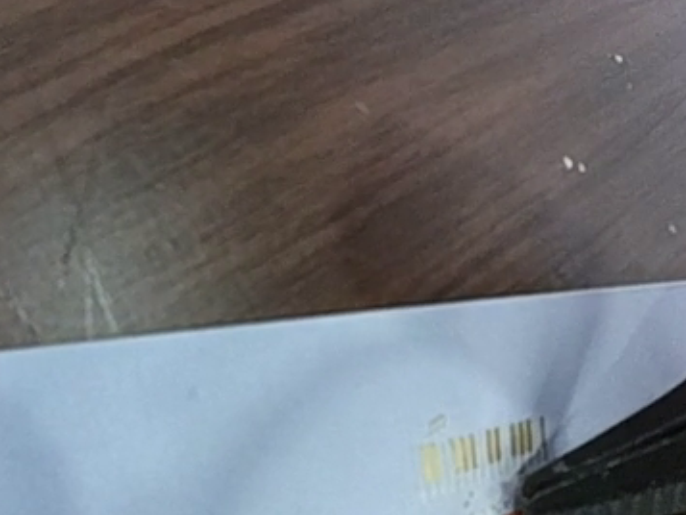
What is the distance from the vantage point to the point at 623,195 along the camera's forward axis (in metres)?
0.15

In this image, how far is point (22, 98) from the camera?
89mm

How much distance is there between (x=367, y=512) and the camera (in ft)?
0.33

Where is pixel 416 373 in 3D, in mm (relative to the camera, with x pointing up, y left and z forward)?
(-20, -13, 111)

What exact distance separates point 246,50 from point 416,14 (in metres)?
0.04

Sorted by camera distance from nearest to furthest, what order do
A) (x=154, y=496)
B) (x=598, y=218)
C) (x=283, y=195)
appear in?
(x=154, y=496)
(x=283, y=195)
(x=598, y=218)

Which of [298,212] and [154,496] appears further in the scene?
[298,212]

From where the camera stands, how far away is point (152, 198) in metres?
0.10

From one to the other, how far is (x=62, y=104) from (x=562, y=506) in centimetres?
10.6

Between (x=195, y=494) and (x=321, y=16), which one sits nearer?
(x=195, y=494)

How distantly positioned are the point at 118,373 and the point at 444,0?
10.5cm

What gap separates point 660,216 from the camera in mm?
160

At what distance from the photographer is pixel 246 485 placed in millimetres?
92

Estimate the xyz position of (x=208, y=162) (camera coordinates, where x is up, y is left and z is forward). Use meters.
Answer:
(0.015, 0.021, 0.102)

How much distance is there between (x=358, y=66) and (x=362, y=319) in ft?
0.16

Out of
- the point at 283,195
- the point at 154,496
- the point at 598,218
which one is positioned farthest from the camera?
the point at 598,218

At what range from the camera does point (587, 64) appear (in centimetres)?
15.8

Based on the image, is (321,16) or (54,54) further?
(321,16)

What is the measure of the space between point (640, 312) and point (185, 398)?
0.365ft

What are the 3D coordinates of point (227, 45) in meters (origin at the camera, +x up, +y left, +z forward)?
(0.037, 0.020, 0.108)

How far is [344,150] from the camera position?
4.52 inches

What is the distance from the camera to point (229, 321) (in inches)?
3.84

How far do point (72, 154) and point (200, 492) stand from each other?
0.178 ft
